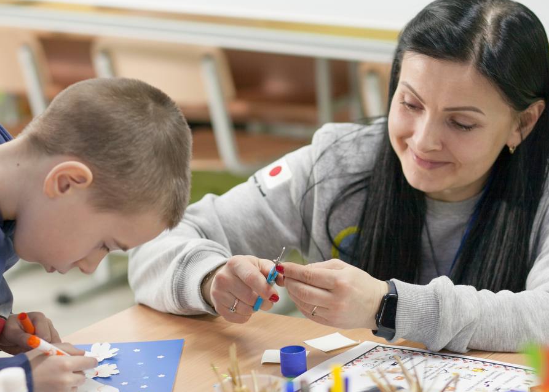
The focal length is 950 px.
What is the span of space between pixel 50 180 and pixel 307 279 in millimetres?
415

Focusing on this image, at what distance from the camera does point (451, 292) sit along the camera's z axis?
1.44 metres

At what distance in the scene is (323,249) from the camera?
187 cm

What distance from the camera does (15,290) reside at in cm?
389

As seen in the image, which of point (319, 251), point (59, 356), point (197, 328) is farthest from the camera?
point (319, 251)

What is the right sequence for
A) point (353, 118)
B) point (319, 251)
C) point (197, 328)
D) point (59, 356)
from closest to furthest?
point (59, 356) → point (197, 328) → point (319, 251) → point (353, 118)

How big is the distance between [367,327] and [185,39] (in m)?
2.01

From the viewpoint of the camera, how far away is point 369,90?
3040 millimetres

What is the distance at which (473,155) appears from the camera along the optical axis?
1.64 metres

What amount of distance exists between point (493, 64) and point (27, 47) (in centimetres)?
241

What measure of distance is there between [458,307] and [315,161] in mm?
539

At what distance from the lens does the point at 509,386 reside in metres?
1.31

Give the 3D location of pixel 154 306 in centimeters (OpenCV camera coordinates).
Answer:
(-21, 19, 165)

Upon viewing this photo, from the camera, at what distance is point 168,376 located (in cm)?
136

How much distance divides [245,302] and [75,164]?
1.29 ft

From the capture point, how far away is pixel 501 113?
1.63 metres

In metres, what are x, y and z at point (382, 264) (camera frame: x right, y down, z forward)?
(0.20, 0.13, 1.77)

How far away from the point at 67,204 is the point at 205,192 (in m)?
3.55

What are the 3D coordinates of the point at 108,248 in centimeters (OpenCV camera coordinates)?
(-24, 7, 134)

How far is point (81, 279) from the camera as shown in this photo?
4.04 metres

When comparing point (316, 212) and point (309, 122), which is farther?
point (309, 122)

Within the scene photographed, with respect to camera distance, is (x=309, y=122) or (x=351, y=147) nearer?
(x=351, y=147)

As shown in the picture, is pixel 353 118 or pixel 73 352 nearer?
pixel 73 352
